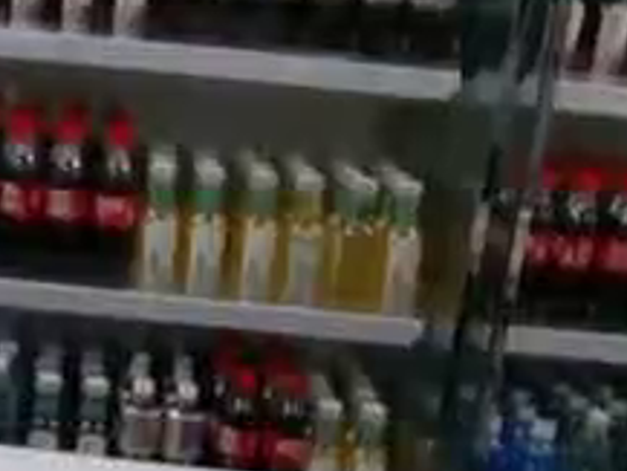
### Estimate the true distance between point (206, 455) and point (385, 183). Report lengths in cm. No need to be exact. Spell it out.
Forty-nine centimetres

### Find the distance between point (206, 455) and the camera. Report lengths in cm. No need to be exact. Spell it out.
One hundred forty-six centimetres

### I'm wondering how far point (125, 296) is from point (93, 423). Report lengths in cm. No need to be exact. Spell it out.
Twenty-one centimetres

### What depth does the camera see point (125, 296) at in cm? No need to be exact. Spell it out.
One hundred thirty-six centimetres

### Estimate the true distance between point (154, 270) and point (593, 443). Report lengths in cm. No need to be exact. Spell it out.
Seventy-two centimetres

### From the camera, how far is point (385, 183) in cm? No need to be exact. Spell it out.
One hundred forty-nine centimetres

